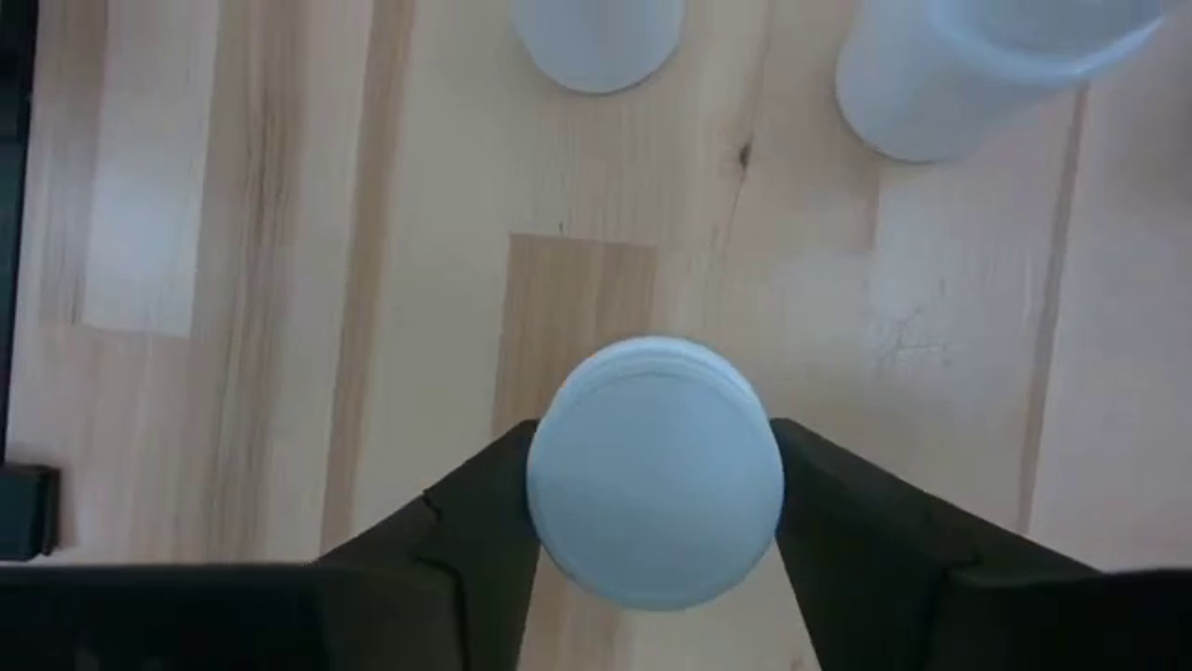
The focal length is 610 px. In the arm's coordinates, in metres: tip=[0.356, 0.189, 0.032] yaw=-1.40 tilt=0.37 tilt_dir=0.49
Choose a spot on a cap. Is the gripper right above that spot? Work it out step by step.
Cap: pixel (561, 489)
Spot straight below the gripper: (656, 442)
Offset right in the picture ~ -0.013 m
Offset up in the picture ~ -0.002 m
Picture right, in the arm's axes = (cos(yaw), sin(yaw)) = (cos(-1.40), sin(-1.40)) = (0.170, -0.985)
Picture up, in the arm's axes = (-sin(yaw), cos(yaw)) = (0.985, 0.170)
Move = offset right * picture right + offset up * picture up = -0.013 * (0.170, -0.985) + (-0.002) * (0.985, 0.170) = (-0.004, 0.012) m
Goal = tip + move = (0.356, 0.189) + (-0.004, 0.012) = (0.352, 0.201) m
Distance to move = sqrt((-0.004)**2 + 0.012**2) = 0.013 m
Lined up (within 0.02 m)? 0.013 < 0.02, so yes
